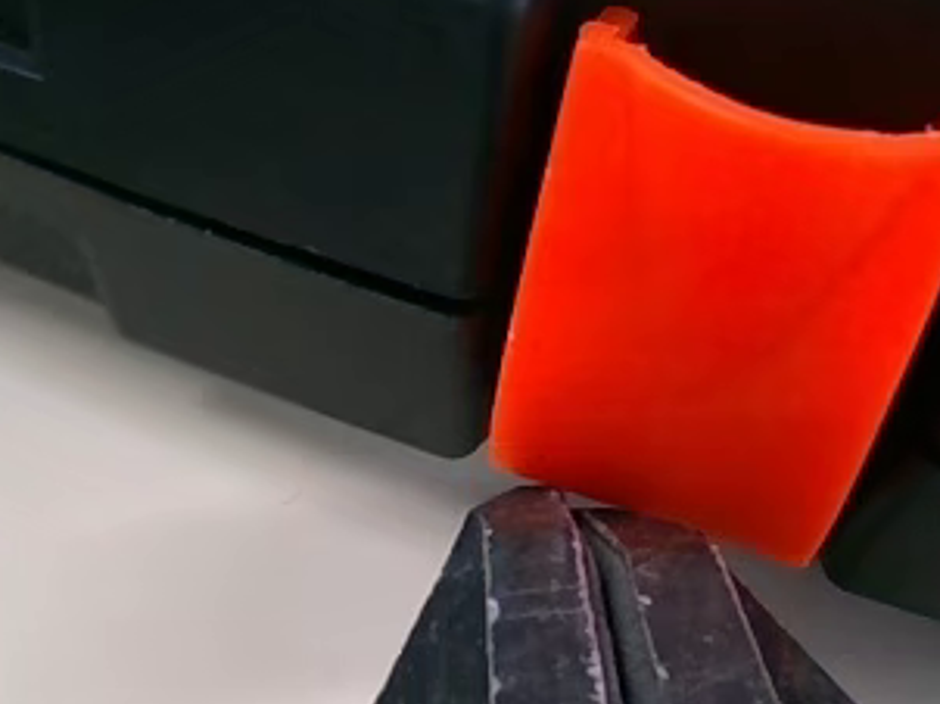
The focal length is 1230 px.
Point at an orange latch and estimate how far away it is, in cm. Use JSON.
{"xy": [733, 278], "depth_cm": 8.0}
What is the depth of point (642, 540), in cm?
8.1
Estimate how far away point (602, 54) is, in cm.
7.6
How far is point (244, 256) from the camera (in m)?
0.110
